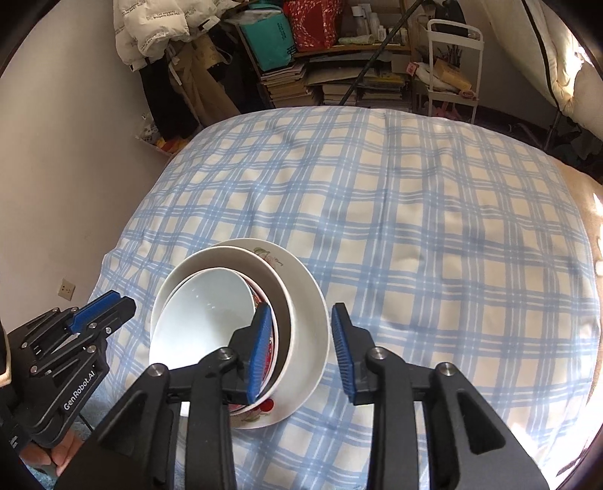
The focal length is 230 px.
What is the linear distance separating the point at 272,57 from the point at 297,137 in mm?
714

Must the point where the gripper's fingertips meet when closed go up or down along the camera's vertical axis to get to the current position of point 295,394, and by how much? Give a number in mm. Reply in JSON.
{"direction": "down", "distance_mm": 84}

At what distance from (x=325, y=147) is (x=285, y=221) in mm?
138

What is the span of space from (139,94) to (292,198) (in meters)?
1.23

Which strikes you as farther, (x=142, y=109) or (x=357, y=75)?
(x=142, y=109)

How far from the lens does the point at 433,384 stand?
6.2 centimetres

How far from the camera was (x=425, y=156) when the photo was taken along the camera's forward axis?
27.3cm

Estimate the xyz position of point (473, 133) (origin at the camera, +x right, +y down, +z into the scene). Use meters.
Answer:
(0.295, -0.199, 0.276)

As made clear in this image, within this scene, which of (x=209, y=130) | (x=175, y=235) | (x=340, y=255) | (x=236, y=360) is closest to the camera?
(x=236, y=360)

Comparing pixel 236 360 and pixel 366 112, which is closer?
pixel 236 360

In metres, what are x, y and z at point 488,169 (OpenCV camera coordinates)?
(0.266, -0.115, 0.235)

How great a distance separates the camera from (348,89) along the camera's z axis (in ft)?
2.67

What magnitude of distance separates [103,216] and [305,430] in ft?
4.17

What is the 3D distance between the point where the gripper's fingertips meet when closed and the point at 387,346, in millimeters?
106

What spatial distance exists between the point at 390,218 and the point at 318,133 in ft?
0.67

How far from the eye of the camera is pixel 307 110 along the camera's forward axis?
1.333 ft

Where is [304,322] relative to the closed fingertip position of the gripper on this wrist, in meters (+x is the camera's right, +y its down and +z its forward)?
(0.003, 0.029, 0.075)

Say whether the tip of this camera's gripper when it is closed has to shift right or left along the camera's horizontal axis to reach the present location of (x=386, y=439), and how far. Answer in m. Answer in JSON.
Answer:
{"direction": "right", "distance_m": 0.020}

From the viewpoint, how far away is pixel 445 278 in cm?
19.5

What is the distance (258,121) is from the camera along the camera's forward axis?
42.7 centimetres

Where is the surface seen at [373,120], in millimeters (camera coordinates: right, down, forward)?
(123, -220, 336)

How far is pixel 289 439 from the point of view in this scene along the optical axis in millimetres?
165

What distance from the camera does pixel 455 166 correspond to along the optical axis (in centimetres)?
24.7

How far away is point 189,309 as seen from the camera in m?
0.17

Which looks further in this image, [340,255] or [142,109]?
[142,109]

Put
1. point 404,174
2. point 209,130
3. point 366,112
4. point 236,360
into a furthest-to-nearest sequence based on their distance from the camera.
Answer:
point 209,130 > point 366,112 > point 404,174 > point 236,360

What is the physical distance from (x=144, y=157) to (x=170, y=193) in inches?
36.95
